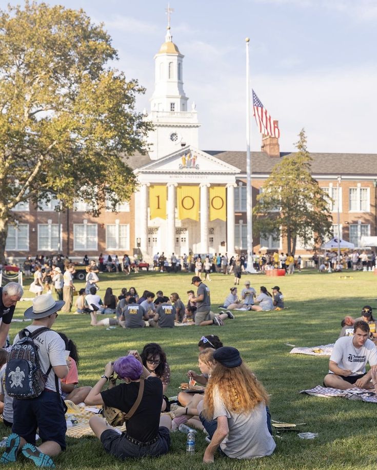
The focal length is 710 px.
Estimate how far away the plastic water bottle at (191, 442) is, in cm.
742.6
